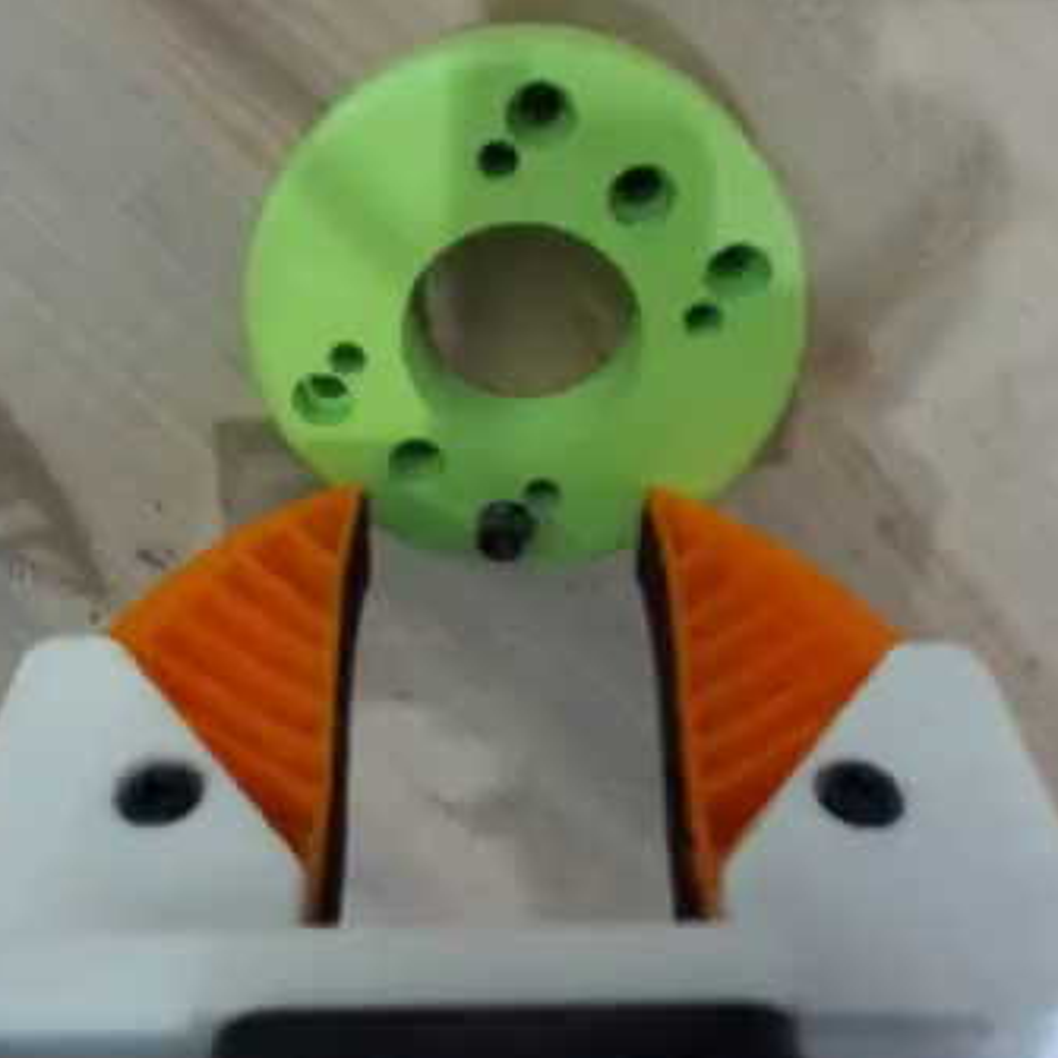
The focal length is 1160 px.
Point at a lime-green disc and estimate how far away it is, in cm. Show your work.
Location: (532, 127)
Edge pixels: (285, 437), (759, 159)
Size in the image = √((759 - 285)² + (437 - 159)²) = 550 px
True size ≈ 8.8 cm
Distance = focal length × true size / size in the image = 1160 × 8.8 / 550 = 18.6 cm
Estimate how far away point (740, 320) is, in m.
0.183
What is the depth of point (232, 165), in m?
0.191
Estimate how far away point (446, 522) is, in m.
0.195
